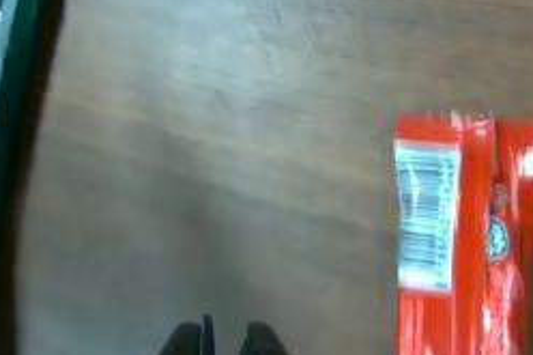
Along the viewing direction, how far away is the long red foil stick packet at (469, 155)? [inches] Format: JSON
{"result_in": 6}

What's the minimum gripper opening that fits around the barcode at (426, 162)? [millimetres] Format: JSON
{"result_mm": 12}

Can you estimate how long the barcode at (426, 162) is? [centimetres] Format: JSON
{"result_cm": 3}

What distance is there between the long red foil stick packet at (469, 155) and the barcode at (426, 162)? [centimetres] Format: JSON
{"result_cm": 1}

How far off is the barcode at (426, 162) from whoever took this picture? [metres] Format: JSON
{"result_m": 0.17}

